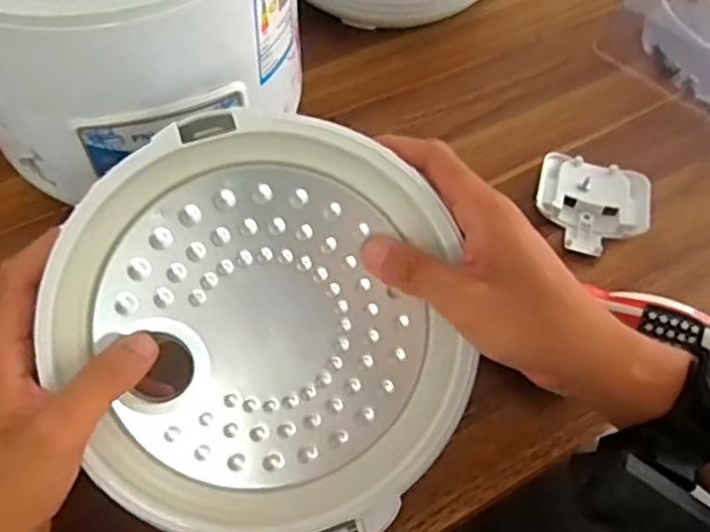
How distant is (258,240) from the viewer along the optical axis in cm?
32.0

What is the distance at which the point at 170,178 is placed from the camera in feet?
1.00

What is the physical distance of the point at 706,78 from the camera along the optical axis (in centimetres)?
53.0

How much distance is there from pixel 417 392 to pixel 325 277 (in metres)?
0.07

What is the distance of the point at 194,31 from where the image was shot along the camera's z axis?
0.34 m

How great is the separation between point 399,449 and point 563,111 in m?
0.31

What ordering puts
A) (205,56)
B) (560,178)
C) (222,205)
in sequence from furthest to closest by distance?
1. (560,178)
2. (205,56)
3. (222,205)

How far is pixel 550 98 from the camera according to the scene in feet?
1.74

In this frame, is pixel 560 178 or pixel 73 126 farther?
pixel 560 178

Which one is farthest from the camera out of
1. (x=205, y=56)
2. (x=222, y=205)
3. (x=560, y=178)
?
(x=560, y=178)

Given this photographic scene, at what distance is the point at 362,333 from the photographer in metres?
0.33

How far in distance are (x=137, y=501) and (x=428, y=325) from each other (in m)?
0.16

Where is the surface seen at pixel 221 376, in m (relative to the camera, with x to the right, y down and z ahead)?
(-0.065, 0.054, 0.329)

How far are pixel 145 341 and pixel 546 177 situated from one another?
11.62 inches

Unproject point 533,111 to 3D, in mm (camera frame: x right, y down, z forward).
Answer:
(139, -120, 520)

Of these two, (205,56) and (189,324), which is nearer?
(189,324)

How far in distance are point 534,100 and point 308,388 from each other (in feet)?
1.04

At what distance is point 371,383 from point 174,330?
10.0 cm

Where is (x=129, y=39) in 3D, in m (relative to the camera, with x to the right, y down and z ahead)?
(-0.110, -0.110, 0.330)

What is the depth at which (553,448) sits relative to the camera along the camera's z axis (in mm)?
381

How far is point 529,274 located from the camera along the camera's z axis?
29.9 cm

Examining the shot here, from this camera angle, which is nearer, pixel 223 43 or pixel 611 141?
pixel 223 43

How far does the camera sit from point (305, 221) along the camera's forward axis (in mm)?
322
